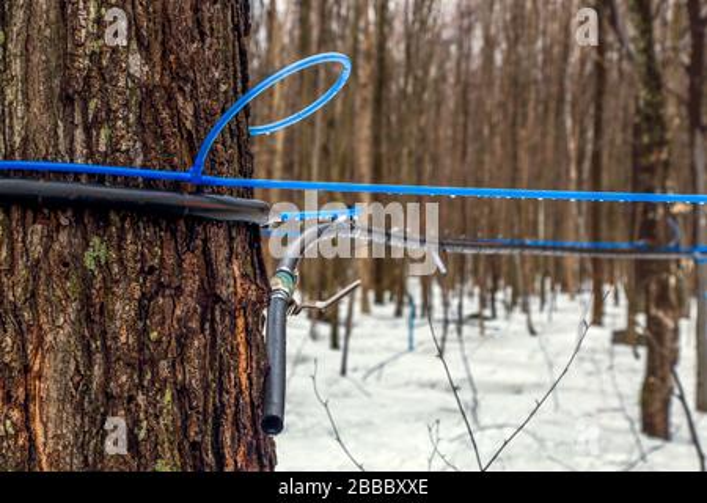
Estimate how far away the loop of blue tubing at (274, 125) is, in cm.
96.8
